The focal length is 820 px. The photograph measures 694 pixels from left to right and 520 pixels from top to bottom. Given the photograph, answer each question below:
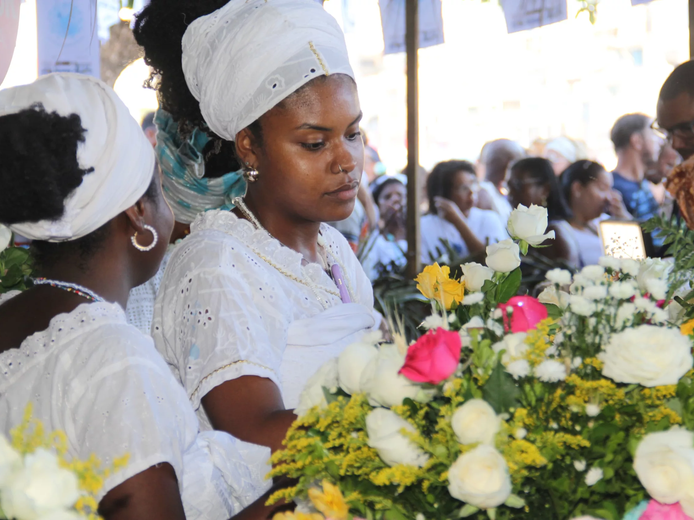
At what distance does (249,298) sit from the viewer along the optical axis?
1629 millimetres

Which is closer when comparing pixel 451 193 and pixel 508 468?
pixel 508 468

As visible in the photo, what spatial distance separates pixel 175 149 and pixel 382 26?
110 inches

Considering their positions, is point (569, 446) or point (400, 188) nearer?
point (569, 446)

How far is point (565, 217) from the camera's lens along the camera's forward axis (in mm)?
4722

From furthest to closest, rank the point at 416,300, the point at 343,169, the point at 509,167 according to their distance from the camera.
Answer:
the point at 509,167 → the point at 416,300 → the point at 343,169

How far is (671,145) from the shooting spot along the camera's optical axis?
4371mm

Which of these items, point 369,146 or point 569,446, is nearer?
point 569,446

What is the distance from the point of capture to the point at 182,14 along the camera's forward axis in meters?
2.01

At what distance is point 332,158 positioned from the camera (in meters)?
1.74

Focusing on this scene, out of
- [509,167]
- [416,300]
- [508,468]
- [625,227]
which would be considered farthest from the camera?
[509,167]

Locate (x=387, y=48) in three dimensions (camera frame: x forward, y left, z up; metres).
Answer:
(4.74, -0.23, 1.23)

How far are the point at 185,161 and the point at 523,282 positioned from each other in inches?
86.7

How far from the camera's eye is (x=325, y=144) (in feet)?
5.73

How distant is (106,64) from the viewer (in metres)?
4.42

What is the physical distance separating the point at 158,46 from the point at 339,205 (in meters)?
0.68

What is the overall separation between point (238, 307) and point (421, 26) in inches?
138

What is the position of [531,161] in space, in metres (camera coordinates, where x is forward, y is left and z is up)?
(4.94, -1.12, 0.60)

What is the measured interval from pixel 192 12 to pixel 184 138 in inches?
12.5

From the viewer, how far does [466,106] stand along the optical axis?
12.1 meters

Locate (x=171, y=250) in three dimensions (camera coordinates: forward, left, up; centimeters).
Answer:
(248, 53, 3)

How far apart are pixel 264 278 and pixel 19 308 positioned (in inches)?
19.4

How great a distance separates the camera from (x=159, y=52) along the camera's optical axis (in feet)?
6.76
